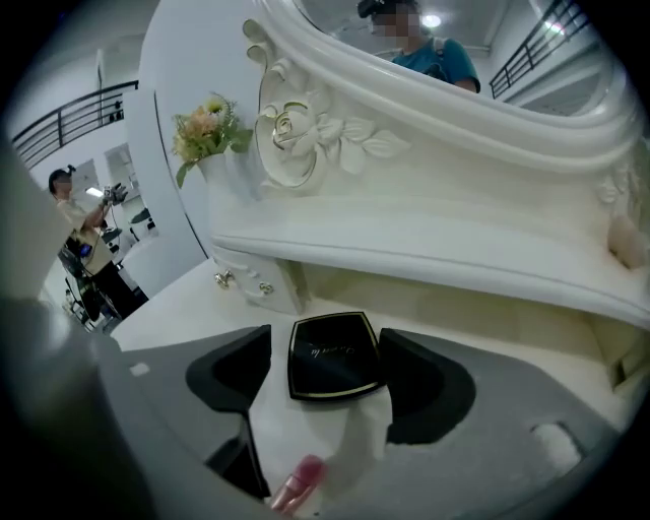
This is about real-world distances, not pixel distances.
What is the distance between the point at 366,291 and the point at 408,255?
0.361 feet

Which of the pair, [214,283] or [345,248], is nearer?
[345,248]

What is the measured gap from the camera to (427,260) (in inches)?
2.52

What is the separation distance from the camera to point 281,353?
0.122 metres

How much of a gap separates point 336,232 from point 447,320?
0.448ft

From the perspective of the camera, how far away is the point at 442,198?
0.125m

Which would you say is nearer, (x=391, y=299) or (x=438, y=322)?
(x=438, y=322)

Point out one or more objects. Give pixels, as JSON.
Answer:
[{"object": "black compact", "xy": [333, 354]}]

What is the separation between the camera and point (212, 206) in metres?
0.259

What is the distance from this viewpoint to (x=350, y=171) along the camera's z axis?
0.167 meters

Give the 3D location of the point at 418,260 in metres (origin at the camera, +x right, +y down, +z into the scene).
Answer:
(0.044, 0.002, 0.065)

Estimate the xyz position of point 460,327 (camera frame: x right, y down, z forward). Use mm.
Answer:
(128, 67, 108)

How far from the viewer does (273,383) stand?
100 millimetres

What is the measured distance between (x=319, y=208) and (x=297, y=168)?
0.301 feet

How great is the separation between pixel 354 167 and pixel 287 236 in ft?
0.393

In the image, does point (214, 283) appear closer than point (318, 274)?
No

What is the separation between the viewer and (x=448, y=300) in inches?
5.33

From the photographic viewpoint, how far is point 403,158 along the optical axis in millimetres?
129
